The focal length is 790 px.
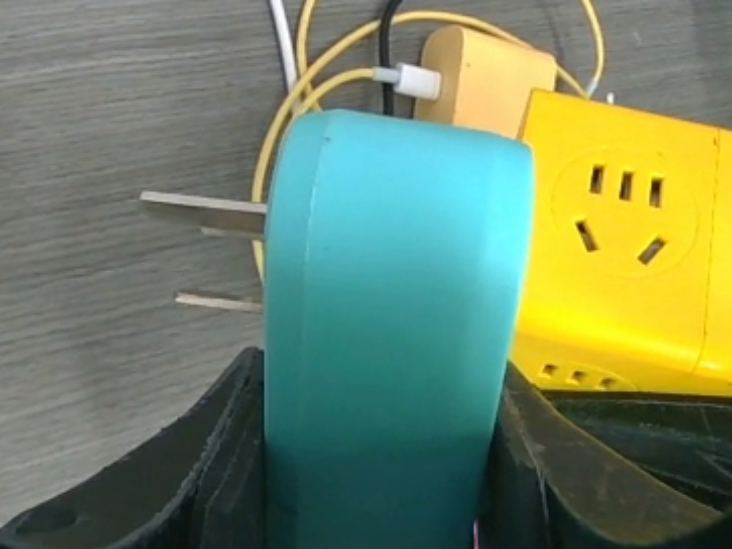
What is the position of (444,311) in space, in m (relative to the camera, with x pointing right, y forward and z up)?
(0.010, 0.100, -0.005)

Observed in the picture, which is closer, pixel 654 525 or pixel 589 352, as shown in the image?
pixel 654 525

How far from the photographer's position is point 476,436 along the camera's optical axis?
0.11 metres

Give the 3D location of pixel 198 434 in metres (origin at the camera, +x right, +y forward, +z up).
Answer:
(-0.021, 0.102, -0.020)

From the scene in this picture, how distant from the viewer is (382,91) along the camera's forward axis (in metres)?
0.27

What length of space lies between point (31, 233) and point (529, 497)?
0.668 feet

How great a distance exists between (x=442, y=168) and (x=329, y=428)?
3.8 cm

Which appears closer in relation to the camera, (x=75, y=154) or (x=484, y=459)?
(x=484, y=459)

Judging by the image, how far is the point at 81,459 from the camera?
0.26 meters

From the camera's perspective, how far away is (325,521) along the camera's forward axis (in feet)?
0.38

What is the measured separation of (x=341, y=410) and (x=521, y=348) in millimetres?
67

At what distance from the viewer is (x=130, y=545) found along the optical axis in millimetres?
60

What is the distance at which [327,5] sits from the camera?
275 millimetres

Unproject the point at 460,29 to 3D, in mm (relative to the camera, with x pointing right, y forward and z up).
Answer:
(32, 268, 83)

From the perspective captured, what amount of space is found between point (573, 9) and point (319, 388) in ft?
0.85

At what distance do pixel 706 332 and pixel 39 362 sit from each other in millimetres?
196

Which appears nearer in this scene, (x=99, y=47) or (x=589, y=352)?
(x=589, y=352)

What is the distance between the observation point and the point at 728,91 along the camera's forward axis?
355 millimetres

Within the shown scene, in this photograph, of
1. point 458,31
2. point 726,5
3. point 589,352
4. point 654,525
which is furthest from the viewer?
point 726,5

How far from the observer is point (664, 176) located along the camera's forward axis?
166 millimetres

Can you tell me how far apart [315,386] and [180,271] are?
0.556ft

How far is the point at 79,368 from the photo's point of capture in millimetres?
255

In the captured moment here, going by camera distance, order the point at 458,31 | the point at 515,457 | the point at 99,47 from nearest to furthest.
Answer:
the point at 515,457 → the point at 99,47 → the point at 458,31
